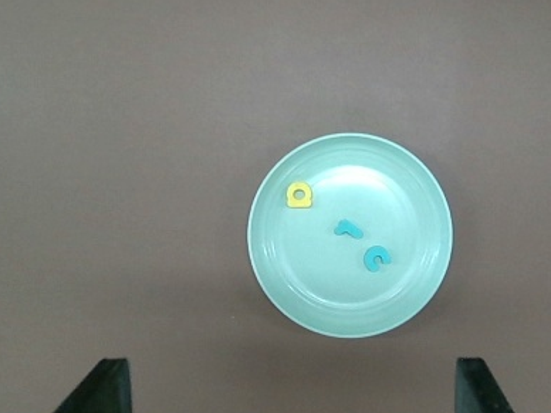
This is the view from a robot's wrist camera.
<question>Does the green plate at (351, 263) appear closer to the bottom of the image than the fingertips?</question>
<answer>no</answer>
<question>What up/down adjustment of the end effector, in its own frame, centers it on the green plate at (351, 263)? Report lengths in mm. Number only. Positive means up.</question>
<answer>-72</answer>
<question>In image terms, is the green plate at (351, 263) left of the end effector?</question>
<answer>no</answer>
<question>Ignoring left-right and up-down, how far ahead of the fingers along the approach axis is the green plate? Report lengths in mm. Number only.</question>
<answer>380</answer>
